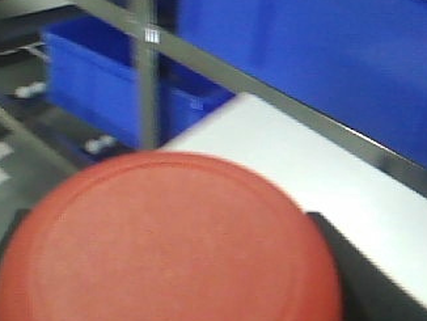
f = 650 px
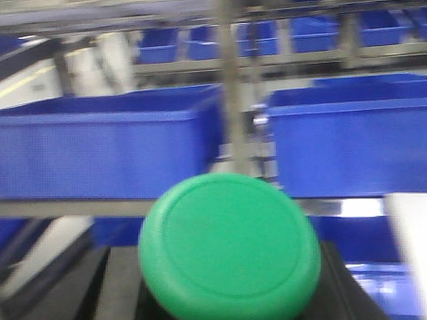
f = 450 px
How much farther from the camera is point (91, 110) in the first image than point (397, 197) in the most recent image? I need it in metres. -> 0.582
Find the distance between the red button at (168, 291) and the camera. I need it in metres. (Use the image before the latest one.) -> 0.083
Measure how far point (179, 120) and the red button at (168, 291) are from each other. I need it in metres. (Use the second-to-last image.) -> 0.950
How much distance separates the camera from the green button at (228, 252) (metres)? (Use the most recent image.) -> 0.087
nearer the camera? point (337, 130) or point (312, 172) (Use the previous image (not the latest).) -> point (312, 172)
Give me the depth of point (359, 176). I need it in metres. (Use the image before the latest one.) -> 0.550
